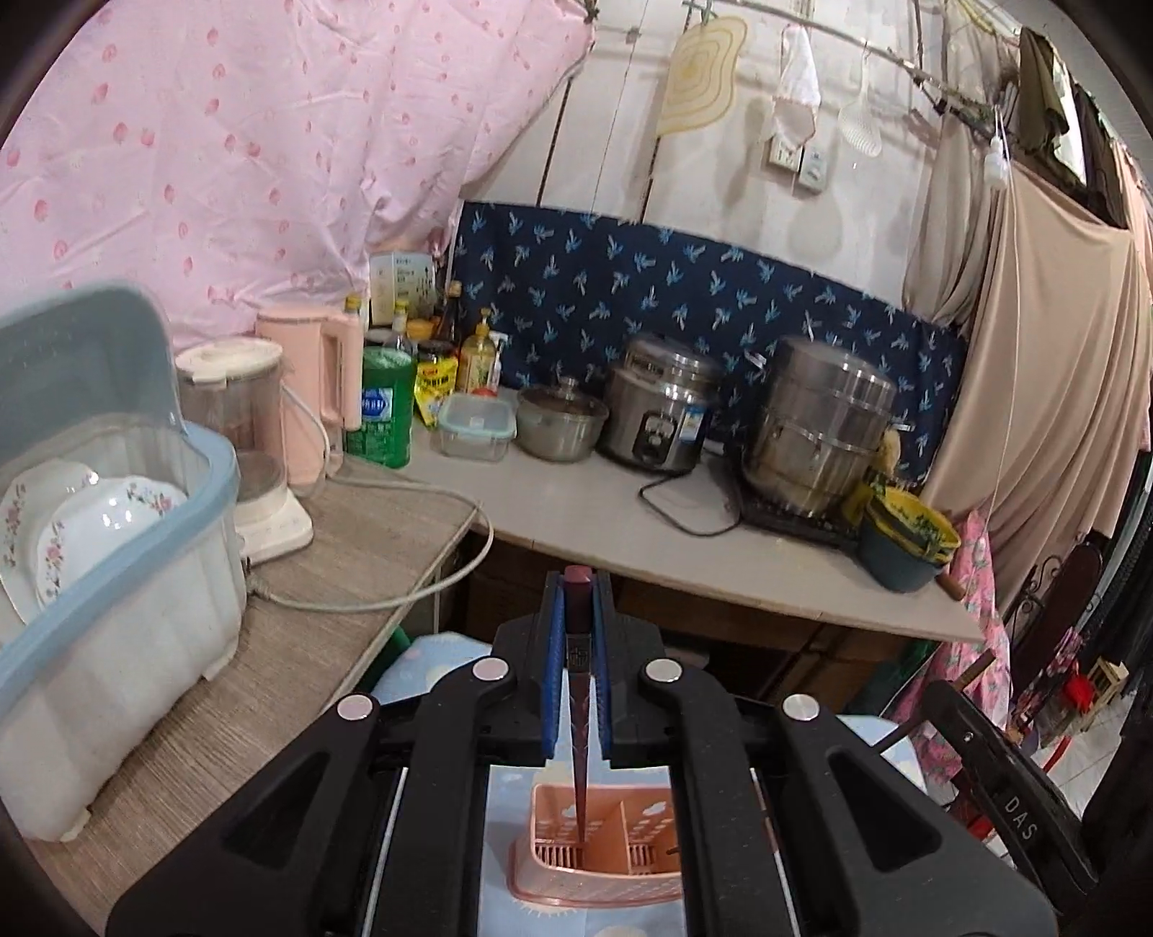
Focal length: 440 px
### If the wrist turned the camera away from the pink kettle, would it be turning left or right?
Right

### A curtain drawn sideways across the camera's view hides the pink kettle sooner than the steel steamer. Was it drawn from the right or left?
Left

### If the arm drove the camera straight at either of the rice cooker or the pink kettle at the same speed, which would leave less time to stop before impact?
The pink kettle

### With zero at the image's left edge, would a horizontal ruler reading at the blender exceed one at the steel steamer?
No

### If the arm picks up objects in order from the left of the image to the right, which does it grab first, the blender or the rice cooker?
The blender

